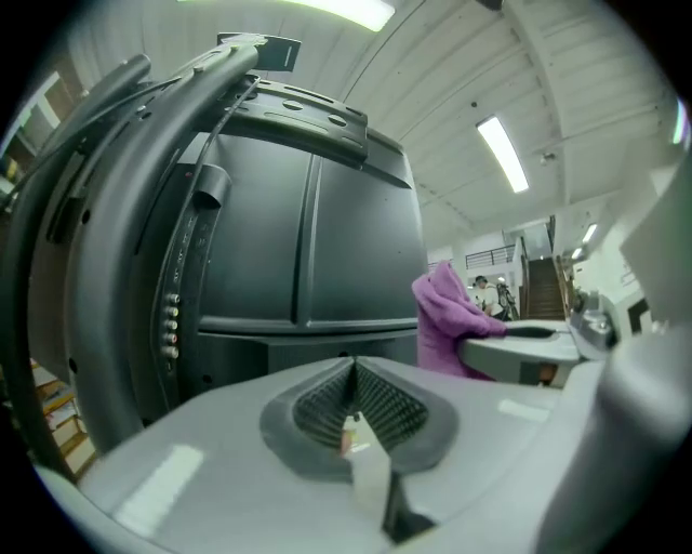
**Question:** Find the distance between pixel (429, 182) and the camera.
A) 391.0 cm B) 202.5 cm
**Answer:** B)

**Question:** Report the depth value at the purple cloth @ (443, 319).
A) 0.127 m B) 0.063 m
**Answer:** A)

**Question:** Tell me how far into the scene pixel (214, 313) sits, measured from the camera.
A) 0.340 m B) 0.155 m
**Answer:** B)

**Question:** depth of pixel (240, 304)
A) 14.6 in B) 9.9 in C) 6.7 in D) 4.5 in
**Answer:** C)

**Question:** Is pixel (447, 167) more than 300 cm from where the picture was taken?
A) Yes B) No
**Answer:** B)

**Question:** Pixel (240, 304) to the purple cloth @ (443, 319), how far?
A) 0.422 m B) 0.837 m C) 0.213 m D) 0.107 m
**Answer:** C)

